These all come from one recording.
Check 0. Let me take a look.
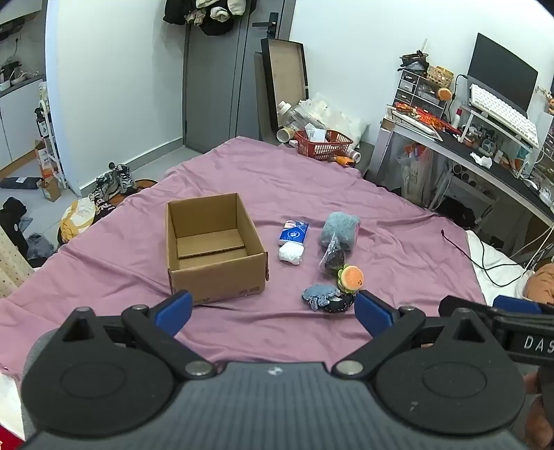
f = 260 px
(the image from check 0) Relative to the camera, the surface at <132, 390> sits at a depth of 1.8 inches.
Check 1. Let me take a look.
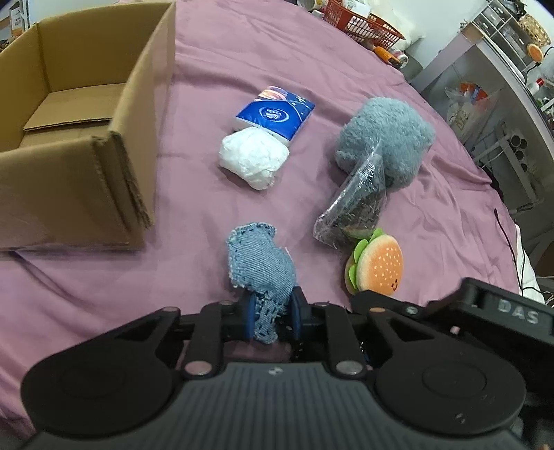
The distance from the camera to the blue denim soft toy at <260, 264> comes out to 5.0 inches.
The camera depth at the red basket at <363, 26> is 16.5 inches.
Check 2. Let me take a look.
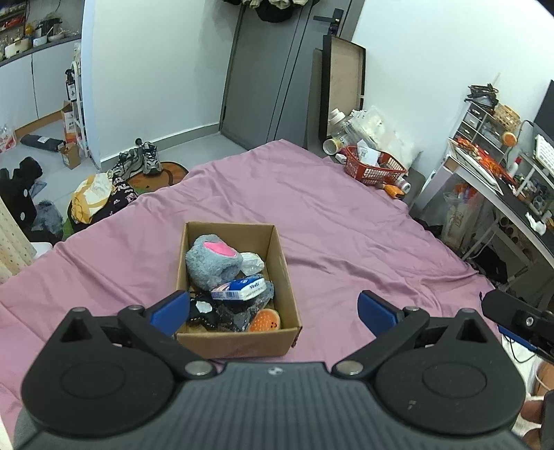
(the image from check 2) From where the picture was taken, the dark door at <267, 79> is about 51.3 inches away.
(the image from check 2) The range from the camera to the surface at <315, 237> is 21.3 inches.
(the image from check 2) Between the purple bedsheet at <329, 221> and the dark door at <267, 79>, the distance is 44.3 inches.
